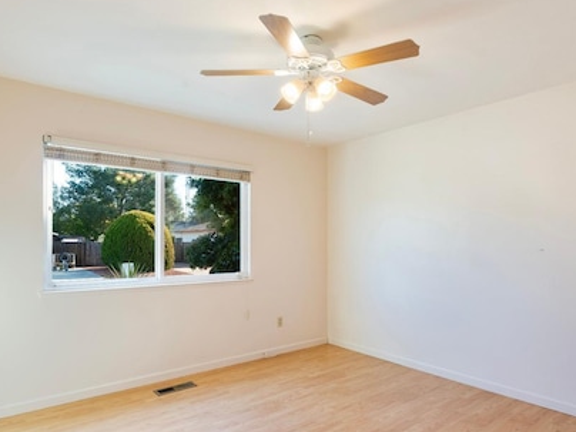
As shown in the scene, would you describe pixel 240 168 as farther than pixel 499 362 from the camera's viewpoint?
Yes

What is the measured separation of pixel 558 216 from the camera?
288 cm

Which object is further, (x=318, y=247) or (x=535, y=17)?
(x=318, y=247)

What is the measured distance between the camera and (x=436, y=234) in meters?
3.69

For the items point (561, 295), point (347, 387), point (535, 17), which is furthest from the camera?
point (347, 387)

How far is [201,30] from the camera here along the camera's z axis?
2.29m

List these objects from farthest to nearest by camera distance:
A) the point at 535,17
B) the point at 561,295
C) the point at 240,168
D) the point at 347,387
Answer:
the point at 240,168 > the point at 347,387 > the point at 561,295 > the point at 535,17

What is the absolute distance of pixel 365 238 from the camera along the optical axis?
4422 mm

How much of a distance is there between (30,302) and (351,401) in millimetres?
2559

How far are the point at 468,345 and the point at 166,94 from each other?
3360mm

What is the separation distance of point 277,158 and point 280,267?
123 cm

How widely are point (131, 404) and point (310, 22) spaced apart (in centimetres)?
299

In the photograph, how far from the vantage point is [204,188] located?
4.09 meters

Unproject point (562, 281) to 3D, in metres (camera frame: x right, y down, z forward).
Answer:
(2.07, 0.50, 2.82)

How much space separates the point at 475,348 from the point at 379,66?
8.23 ft

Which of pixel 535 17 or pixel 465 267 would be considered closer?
pixel 535 17

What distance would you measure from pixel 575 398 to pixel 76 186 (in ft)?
13.8

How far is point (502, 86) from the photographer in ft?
9.64

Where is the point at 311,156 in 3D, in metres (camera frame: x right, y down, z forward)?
(0.30, -0.71, 4.81)

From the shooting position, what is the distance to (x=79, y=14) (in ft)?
7.17

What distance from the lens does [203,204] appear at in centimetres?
409

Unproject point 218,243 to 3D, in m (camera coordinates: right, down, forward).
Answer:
(-0.72, 0.30, 4.19)

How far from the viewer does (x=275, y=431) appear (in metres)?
2.59
